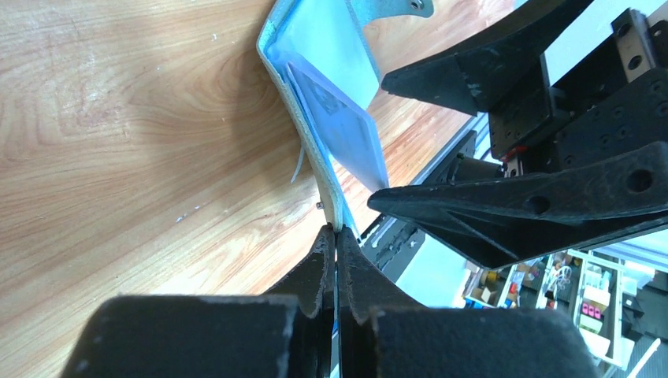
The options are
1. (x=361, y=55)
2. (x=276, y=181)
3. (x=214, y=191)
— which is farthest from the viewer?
(x=361, y=55)

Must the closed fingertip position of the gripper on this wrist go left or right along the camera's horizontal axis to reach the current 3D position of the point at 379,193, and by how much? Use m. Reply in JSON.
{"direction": "right", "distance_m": 0.021}

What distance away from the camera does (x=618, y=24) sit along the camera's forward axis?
0.504 feet

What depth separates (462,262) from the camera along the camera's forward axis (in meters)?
0.813

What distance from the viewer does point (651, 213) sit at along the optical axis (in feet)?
0.365

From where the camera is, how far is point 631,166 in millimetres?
112

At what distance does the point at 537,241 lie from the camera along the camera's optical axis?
15.6cm

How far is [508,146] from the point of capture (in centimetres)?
20.3

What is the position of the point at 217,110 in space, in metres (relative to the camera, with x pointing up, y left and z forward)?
(0.037, 0.056, 0.154)

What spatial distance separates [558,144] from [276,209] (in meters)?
0.154

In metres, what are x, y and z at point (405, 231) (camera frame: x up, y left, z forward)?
(-0.047, -0.077, 0.405)

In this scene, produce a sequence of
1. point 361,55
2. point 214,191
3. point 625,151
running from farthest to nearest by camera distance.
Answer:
point 361,55, point 214,191, point 625,151

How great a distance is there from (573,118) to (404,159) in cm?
18.1

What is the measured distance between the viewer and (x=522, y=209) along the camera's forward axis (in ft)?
0.450

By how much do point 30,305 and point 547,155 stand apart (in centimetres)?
23.9

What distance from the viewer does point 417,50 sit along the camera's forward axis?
0.999ft

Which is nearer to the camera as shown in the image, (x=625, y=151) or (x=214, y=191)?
(x=625, y=151)

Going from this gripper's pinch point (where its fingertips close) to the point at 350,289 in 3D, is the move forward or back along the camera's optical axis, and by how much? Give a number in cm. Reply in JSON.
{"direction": "back", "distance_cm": 6.9}

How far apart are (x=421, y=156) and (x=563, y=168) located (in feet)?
0.759

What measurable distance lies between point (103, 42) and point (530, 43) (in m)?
0.195

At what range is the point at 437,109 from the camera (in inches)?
15.27

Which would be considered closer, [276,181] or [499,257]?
[499,257]

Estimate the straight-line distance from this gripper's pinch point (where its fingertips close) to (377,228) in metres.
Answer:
0.197

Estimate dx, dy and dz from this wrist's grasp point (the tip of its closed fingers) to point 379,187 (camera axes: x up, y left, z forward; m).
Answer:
(0.020, -0.021, 0.025)

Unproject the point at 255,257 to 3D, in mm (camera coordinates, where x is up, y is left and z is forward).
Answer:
(-39, 50, 203)

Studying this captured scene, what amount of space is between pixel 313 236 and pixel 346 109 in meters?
0.130

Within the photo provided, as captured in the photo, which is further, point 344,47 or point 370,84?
point 370,84
